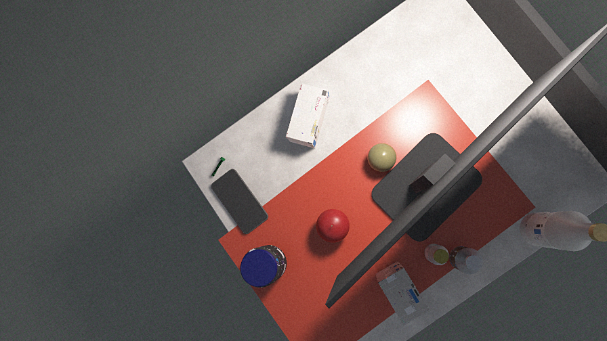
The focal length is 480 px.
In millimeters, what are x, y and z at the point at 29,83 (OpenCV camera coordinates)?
(-1305, -415, 2300)

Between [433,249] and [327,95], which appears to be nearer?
[433,249]

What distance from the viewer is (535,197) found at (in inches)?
43.55

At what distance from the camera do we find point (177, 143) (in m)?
2.183

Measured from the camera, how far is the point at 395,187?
3.723ft

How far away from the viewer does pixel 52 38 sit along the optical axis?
2310 mm

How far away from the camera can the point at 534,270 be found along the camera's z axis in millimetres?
1952

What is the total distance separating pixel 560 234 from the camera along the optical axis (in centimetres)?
89.9

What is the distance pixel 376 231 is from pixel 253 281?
313mm

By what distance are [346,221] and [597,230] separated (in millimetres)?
488

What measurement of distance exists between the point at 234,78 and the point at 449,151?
50.96 inches

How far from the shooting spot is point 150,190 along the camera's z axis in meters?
2.175

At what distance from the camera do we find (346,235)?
3.624 ft

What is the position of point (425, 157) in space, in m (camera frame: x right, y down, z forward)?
(0.286, -0.029, 1.134)

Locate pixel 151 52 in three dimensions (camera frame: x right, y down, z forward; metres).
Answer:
(-0.706, -0.549, 2.243)

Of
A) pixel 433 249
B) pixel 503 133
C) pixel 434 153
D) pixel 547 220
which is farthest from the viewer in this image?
pixel 434 153

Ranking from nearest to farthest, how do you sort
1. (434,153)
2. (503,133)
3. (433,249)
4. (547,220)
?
(503,133) → (547,220) → (433,249) → (434,153)

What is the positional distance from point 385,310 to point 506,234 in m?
0.327

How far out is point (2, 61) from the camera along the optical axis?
232.9cm

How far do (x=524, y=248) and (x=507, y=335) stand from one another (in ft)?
3.354

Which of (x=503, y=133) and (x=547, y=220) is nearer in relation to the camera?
(x=503, y=133)

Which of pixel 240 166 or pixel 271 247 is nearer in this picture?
pixel 271 247

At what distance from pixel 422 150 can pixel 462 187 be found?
12.5 centimetres
